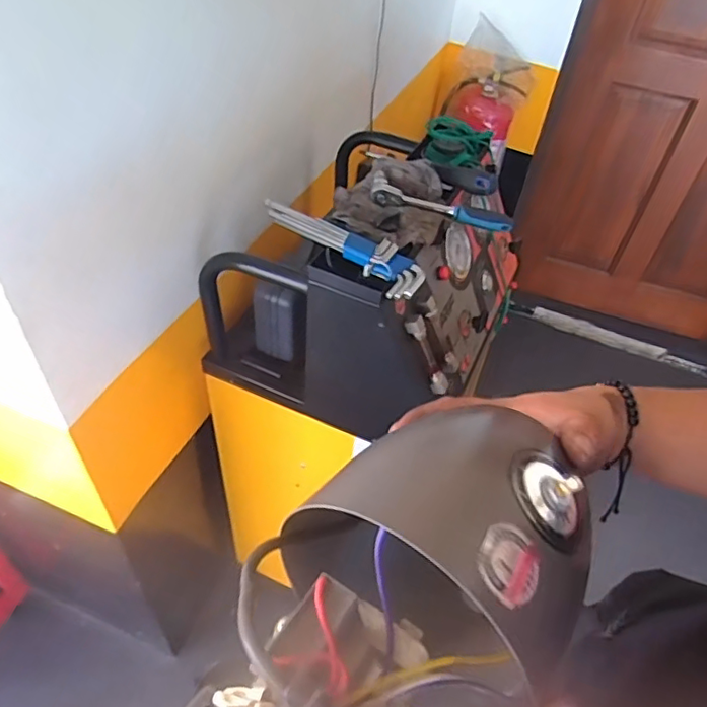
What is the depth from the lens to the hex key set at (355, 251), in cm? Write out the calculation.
Edges: (269, 200), (412, 297)
Real span across the line of sight: about 20.0 cm
Span in the image = sqrt((412 - 269)^2 + (297 - 200)^2) = 173 px
Focal length: about 580 px
Depth = focal length * real span / span in the image = 580 * 20.0 / 173 = 67.1 cm
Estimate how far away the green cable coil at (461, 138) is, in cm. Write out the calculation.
Edges: (423, 141), (491, 141)
Real span across the line of sight: about 10.3 cm
Span in the image = 491 - 423 = 68 px
Depth = focal length * real span / span in the image = 580 * 10.3 / 68 = 87.9 cm
